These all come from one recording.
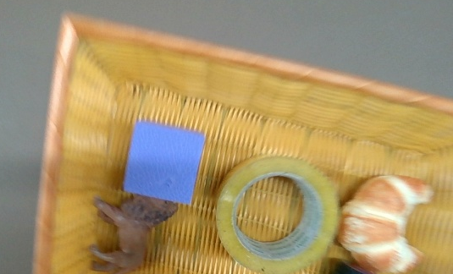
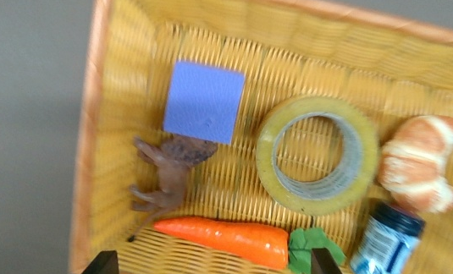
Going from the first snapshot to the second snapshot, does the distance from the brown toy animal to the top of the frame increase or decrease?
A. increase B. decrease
B
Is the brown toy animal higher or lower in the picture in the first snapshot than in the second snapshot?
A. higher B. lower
B
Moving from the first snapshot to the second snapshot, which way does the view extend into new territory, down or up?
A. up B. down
B
